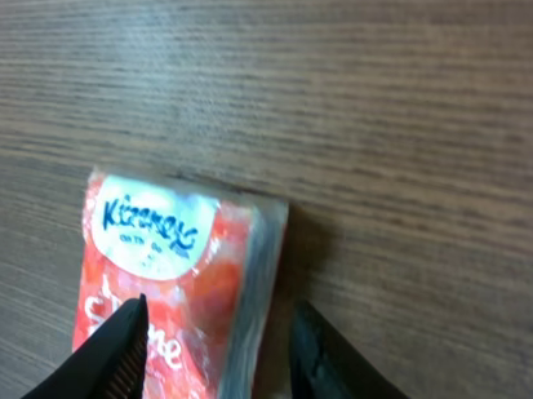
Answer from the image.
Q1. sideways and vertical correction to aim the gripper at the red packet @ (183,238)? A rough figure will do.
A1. Needs 1cm left and 1cm up to point at the red packet @ (183,238).

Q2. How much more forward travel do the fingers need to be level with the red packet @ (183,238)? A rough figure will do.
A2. The red packet @ (183,238): 2cm.

